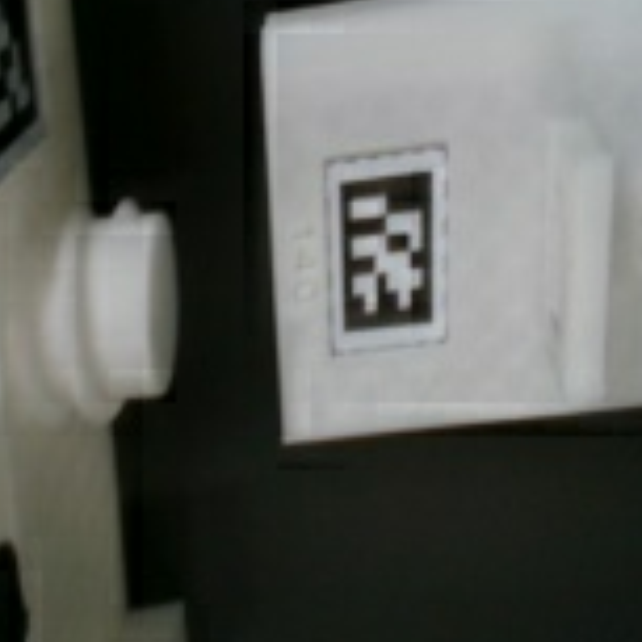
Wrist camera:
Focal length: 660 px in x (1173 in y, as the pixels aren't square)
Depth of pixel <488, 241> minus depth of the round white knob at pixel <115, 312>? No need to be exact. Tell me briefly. Looks like 21 millimeters.
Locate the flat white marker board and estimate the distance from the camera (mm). <472, 220>, 143 millimeters
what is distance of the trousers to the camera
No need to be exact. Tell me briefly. The camera can't see the trousers from here.
